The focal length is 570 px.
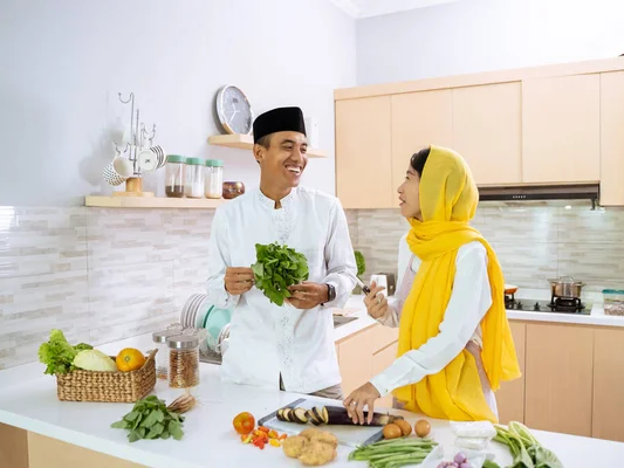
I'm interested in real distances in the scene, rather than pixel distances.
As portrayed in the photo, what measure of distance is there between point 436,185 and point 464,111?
2420 mm

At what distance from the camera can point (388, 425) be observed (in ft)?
5.06

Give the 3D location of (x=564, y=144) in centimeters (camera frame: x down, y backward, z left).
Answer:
(-57, -369, -162)

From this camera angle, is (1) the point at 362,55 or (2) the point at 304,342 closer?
(2) the point at 304,342

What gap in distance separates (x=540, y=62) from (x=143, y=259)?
309 cm

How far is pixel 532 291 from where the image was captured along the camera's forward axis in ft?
13.6

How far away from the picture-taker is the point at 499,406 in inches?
146

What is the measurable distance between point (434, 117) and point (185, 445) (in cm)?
314

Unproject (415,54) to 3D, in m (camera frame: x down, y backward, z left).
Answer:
(-1.40, -4.47, -0.80)

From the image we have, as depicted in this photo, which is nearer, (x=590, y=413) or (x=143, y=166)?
(x=143, y=166)

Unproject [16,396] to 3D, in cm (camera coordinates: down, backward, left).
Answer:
(56, -195, 102)

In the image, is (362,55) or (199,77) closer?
(199,77)

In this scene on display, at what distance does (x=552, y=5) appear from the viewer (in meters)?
4.01

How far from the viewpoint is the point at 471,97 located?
12.9 ft

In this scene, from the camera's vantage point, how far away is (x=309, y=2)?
3969 millimetres

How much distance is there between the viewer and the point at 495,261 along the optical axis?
1.73 metres

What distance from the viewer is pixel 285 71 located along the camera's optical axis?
3.67 m

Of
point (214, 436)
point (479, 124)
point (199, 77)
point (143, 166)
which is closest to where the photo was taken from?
point (214, 436)

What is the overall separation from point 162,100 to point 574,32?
9.57 feet

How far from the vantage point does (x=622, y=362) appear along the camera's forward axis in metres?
3.35

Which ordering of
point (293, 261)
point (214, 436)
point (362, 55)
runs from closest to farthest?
1. point (214, 436)
2. point (293, 261)
3. point (362, 55)

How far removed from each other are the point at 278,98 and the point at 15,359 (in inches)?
86.1

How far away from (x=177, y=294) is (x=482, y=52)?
291 cm
